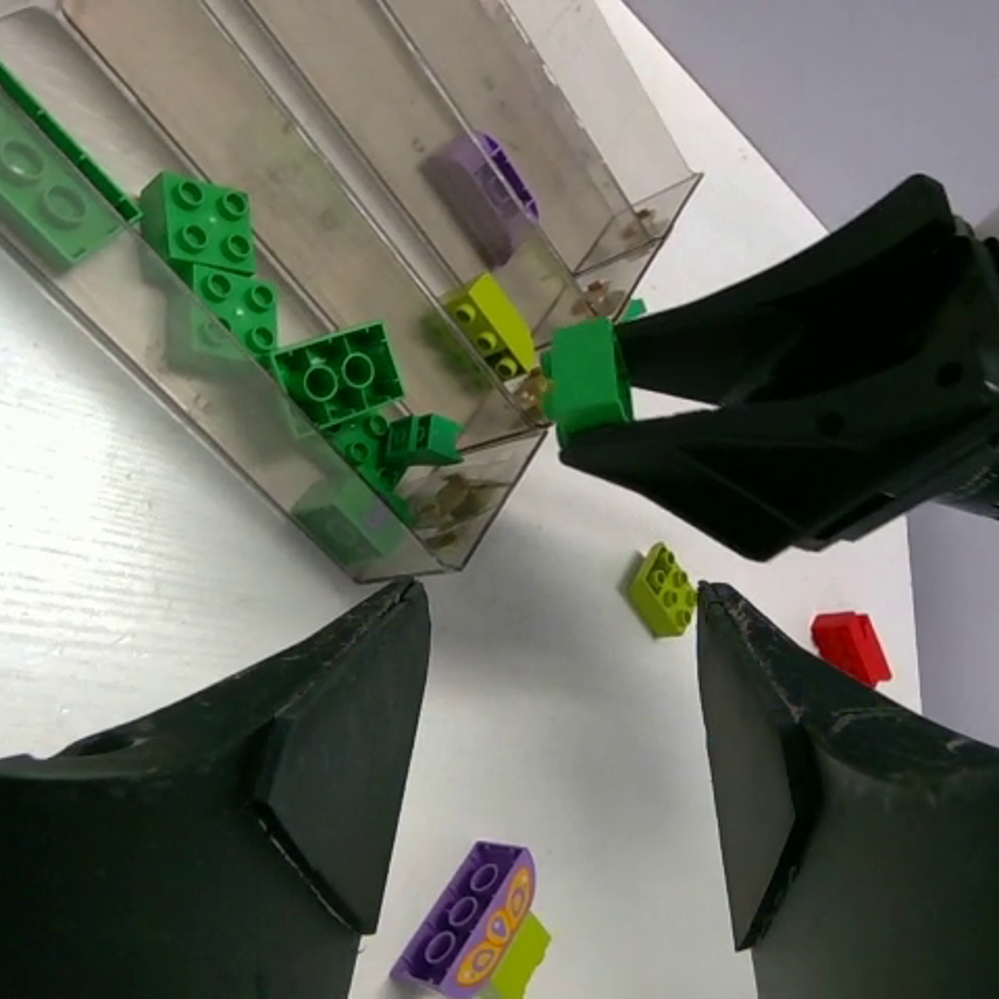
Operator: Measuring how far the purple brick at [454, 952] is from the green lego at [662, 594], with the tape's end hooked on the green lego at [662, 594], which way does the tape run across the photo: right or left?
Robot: Left.
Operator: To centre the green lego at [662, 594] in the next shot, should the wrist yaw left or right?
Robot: Right.
